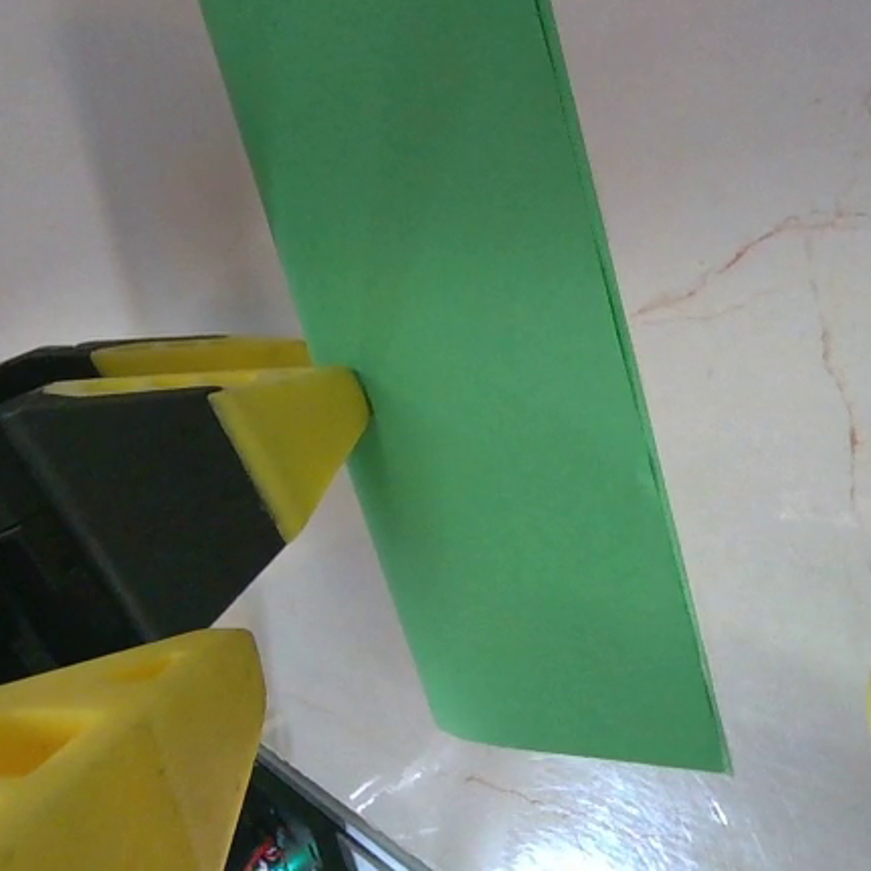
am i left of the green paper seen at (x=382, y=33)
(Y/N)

N

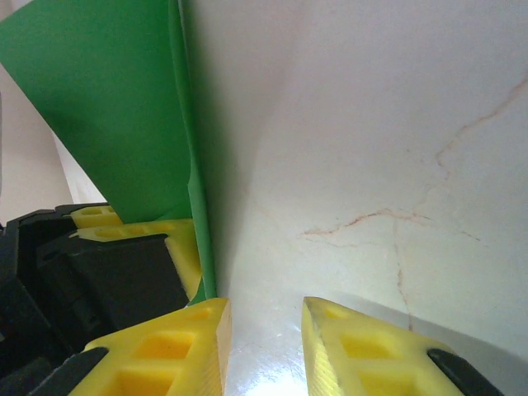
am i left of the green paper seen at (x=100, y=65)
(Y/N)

N

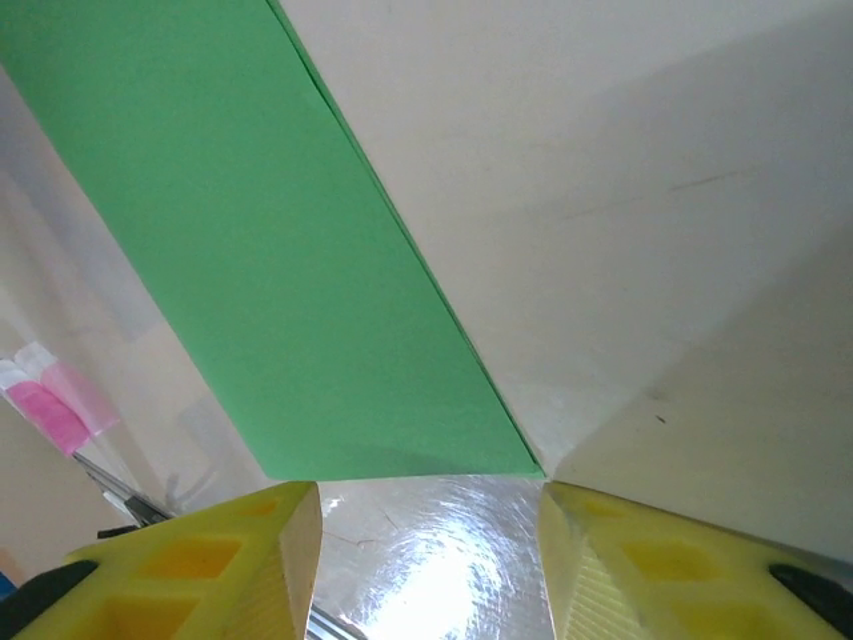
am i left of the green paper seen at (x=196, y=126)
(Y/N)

N

